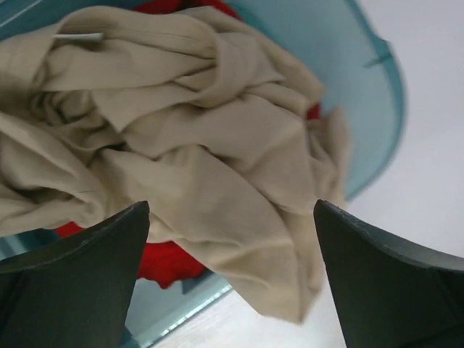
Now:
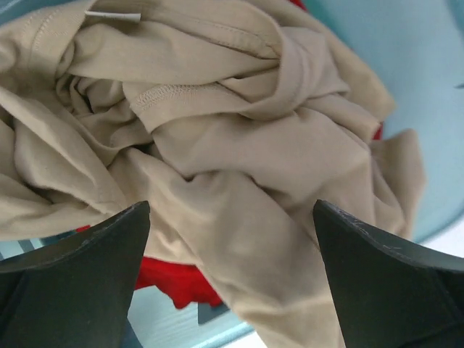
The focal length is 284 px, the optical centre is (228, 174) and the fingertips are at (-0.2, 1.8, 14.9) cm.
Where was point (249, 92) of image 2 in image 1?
[198, 85]
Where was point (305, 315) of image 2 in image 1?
[266, 256]
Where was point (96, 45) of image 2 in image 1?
[65, 63]
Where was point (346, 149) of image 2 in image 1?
[283, 122]
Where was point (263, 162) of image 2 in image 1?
[215, 137]
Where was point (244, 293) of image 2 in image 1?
[215, 244]
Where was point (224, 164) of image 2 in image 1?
[183, 142]
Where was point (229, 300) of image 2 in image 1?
[204, 258]
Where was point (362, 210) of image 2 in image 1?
[302, 168]
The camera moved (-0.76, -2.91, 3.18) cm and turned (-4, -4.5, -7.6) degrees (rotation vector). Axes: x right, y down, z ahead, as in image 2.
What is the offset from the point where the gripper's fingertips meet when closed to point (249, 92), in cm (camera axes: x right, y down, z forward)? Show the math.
In image 1: (198, 85)
Lens distortion: small
Corrected for the turn = (198, 85) rotated by (4, 4.5, 7.6) degrees = (233, 61)
Disparity in y = 61 − 92 = -31 px
Pixels from centre = 61 − 174 = -113 px
Depth = (focal length × move down − pixels from centre × move ahead) / disparity = (284 × (-2.91) − (-113) × 3.18) / (-31) = (-826.44 − (-359.34)) / (-31) = -467.1 / (-31) = 15.1 cm
Right of the camera = (x − centre x) × depth / focal length = (249 − 228) × 15.1 / 284 = 1.1 cm
Down from the camera = (y − centre y) × depth / focal length = (92 − 174) × 15.1 / 284 = -4.4 cm
Offset = (right, down, depth) − fingertips = (1.1, -4.4, 15.1) − (-0.2, 1.8, 14.9) = (1.3, -6.2, 0.2) cm
Would the fingertips close on that exact spot? no
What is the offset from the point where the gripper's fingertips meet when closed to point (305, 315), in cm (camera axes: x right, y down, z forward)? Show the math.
In image 1: (266, 256)
Lens distortion: small
Corrected for the turn = (266, 256) rotated by (4, 4.5, 7.6) degrees = (278, 242)
Disparity in y = 242 − 315 = -73 px
Pixels from centre = 242 − 174 = 68 px
Depth = (focal length × move down − pixels from centre × move ahead) / disparity = (284 × (-2.91) − 68 × 3.18) / (-73) = (-826.44 − 216.24) / (-73) = -1042.68 / (-73) = 14.3 cm
Right of the camera ≈ 3.9 cm
Down from the camera ≈ 7.3 cm
Offset = (right, down, depth) − fingertips = (3.9, 7.3, 14.3) − (-0.2, 1.8, 14.9) = (4.1, 5.5, -0.6) cm
Would the fingertips close on that exact spot? no
